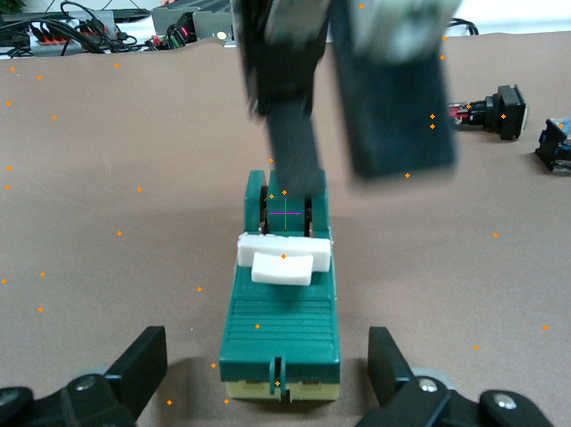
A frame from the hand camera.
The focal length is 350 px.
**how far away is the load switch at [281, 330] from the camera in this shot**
5.1 inches

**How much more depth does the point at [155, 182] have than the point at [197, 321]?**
4.1 inches

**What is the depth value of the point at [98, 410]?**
3.5 inches

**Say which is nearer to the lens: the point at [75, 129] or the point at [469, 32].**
The point at [75, 129]

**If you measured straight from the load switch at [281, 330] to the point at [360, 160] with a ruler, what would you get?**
2.7 inches

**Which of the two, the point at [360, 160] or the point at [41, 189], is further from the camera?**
The point at [41, 189]

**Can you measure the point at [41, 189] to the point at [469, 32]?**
30.8 inches

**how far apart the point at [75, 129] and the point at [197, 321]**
11.8 inches

